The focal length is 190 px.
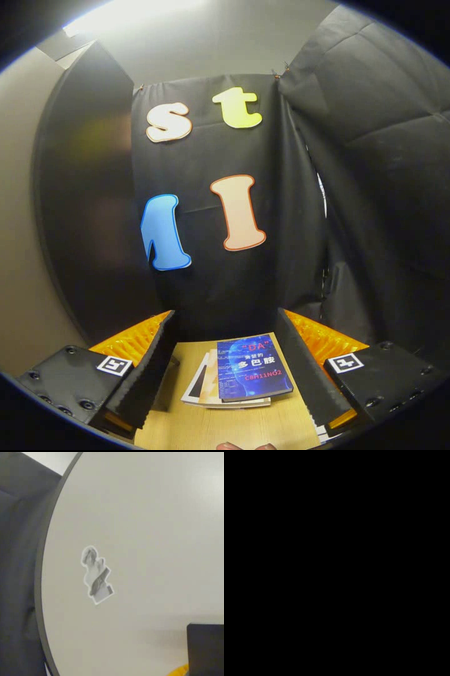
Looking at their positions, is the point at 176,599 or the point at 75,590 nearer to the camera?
the point at 176,599

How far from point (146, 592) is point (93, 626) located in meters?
0.074

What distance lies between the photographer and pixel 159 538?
0.148 meters

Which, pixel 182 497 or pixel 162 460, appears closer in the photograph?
pixel 182 497

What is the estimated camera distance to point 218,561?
0.117m

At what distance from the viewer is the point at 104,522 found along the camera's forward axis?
0.187 m

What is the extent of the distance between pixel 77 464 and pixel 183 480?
0.663ft

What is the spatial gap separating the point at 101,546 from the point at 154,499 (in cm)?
7.1

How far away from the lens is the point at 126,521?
0.563 ft

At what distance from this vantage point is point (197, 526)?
5.15 inches

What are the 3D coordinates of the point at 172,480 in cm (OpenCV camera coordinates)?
(4.8, -9.2, 15.3)

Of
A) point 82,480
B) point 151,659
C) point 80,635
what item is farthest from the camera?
point 82,480

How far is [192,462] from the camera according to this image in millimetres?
146

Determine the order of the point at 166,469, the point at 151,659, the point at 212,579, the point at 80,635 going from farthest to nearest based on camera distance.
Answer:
the point at 80,635, the point at 166,469, the point at 151,659, the point at 212,579

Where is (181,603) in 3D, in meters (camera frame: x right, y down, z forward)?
(0.052, 0.034, 0.129)

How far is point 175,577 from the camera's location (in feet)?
0.442

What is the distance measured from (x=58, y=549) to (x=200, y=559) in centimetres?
17.0

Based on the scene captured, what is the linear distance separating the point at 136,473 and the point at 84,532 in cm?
9.0

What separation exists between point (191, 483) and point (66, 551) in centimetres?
15.6

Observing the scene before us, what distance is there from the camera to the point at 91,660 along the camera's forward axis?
0.590 ft

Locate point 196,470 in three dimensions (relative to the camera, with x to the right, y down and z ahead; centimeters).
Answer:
(6.7, -10.4, 14.1)

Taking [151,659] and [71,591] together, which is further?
[71,591]

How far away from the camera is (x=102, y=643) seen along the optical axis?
171 millimetres
